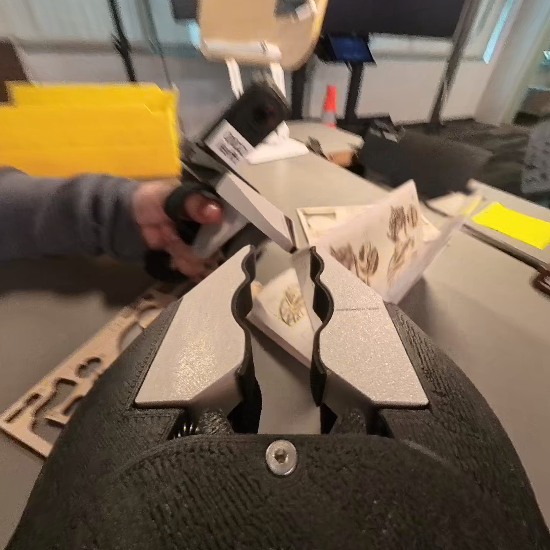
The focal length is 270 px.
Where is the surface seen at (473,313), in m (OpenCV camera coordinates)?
(0.172, 0.033, 0.224)

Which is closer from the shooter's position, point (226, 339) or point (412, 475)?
point (412, 475)

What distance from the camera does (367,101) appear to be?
3.219m

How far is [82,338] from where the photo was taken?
20.5 cm

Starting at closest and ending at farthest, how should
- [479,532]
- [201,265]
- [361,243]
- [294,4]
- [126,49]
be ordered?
[479,532], [361,243], [201,265], [294,4], [126,49]

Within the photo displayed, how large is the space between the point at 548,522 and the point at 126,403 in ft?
0.653

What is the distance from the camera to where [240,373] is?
0.071 m

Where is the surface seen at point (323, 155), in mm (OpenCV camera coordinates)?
(104, -253, 558)

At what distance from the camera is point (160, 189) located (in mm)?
209

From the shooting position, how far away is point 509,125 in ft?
12.813

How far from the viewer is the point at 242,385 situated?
2.89 inches

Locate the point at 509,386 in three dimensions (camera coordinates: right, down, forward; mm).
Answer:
(159, 76, 176)

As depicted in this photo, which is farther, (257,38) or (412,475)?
(257,38)

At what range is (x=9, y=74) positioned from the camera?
189.1cm

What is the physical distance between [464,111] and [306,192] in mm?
5221

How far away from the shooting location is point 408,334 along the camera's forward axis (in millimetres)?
80

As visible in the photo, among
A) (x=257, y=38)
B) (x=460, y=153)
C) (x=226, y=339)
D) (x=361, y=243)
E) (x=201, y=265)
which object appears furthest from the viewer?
(x=257, y=38)

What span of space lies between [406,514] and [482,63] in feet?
18.203

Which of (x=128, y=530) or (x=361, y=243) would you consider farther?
(x=361, y=243)

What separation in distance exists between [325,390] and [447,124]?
199.67 inches

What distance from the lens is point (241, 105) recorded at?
8.96 inches

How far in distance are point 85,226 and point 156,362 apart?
0.206 metres

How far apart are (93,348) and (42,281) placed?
0.360 feet
